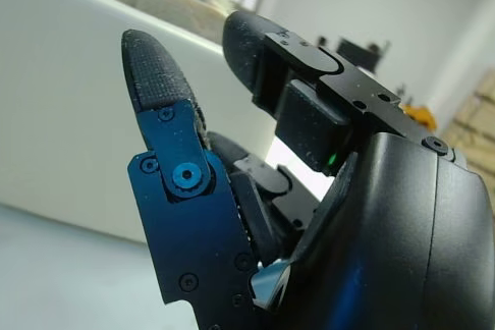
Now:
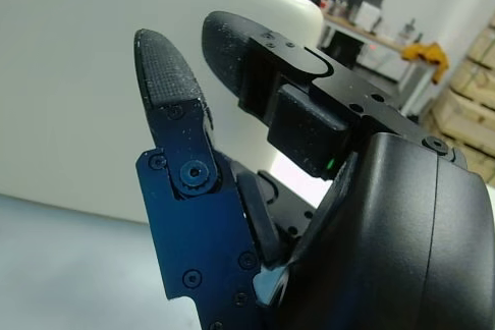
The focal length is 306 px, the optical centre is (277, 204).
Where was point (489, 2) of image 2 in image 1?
[473, 72]
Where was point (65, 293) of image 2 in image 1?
[60, 293]
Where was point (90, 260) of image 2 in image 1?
[85, 267]
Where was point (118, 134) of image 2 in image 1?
[123, 161]
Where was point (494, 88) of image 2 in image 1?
[480, 148]
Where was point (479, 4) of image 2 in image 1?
[463, 74]
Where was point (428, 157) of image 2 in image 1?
on the gripper
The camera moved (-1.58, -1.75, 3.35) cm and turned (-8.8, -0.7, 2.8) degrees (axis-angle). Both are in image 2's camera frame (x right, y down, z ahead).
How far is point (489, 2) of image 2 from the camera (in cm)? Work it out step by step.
Same point in image 1: (473, 72)
Lens distortion: small
With the camera's turn undone = (473, 72) rotated by (8.8, 0.7, -2.8) degrees = (487, 0)
Parallax in x = 487 − 489 = -2 px, too small to triangulate
Depth by eye ≈ 264.7 cm
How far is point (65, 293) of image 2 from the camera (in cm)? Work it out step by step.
Same point in image 1: (60, 293)
Lens distortion: small
With the camera's turn undone = (60, 293) rotated by (8.8, 0.7, -2.8) degrees = (76, 253)
Parallax in y = 253 − 293 = -40 px
Pixels from centre = 253 − 204 = 49 px
Depth = (focal length × move down − pixels from centre × move ahead) ÷ parallax = (306 × (-1.75) − 49 × 3.35) ÷ (-40) = (-535.5 − 164.15) ÷ (-40) = -699.65 ÷ (-40) = 17.5 cm
